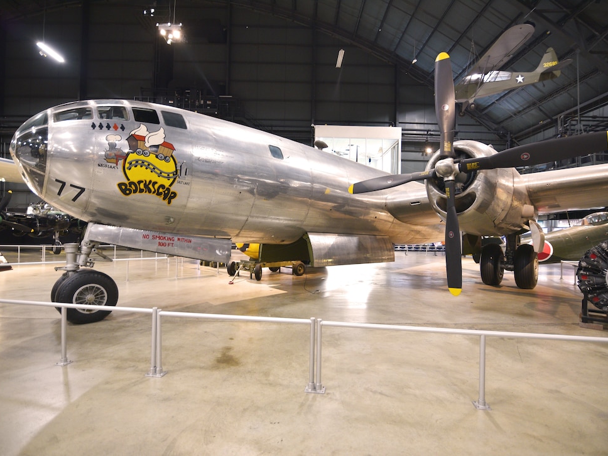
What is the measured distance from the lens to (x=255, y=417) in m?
2.64

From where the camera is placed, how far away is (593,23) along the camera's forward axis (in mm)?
14013

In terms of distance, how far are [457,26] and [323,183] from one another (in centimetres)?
1866

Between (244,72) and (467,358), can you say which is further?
(244,72)

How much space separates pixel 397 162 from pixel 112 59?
987 inches

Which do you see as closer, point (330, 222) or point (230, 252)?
point (230, 252)

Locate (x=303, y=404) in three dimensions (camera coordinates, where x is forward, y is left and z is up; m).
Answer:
(2.85, 0.00, -1.61)

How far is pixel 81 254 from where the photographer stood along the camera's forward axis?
5340 mm

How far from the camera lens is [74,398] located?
9.43 ft

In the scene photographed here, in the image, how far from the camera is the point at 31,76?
26.1 meters

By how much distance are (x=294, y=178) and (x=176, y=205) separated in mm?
2616

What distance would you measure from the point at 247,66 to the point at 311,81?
561 cm

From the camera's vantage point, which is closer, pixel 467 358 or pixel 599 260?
pixel 467 358

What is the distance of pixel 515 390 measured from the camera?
317 centimetres

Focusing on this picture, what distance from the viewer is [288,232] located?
7.72m

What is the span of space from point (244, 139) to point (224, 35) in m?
25.1

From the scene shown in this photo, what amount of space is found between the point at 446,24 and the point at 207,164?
2125 cm

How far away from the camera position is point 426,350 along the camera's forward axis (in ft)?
14.2

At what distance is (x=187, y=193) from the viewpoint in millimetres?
5536

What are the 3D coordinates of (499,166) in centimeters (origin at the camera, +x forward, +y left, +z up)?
(606, -382, 120)

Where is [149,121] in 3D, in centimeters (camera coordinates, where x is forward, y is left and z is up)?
(533, 264, 182)

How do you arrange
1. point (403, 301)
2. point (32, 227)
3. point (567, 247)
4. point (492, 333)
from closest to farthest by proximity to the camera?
point (492, 333) → point (403, 301) → point (567, 247) → point (32, 227)

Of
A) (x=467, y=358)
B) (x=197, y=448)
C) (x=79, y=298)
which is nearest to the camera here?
(x=197, y=448)
